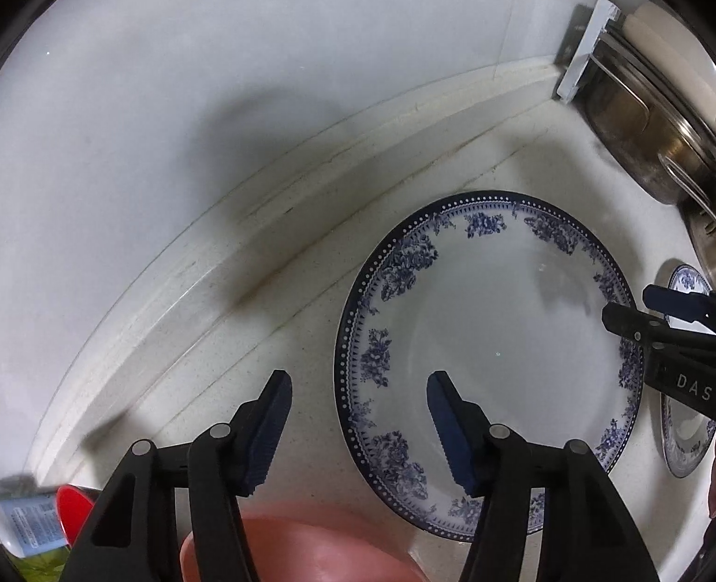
Which is farther away in this picture, the surface at <533, 233> or the surface at <170, 330>?
1: the surface at <533, 233>
2: the surface at <170, 330>
1
Tell me if the surface at <354, 287> is farther away than the surface at <450, 164>.
1: No
2: Yes
1
Tell me the distance between the camera and the surface at <259, 405>.
1: 160 millimeters
2: 87 millimeters
3: 47 millimeters
2
the surface at <388, 190> further than 260 millimeters from cam
1: No
2: Yes
1
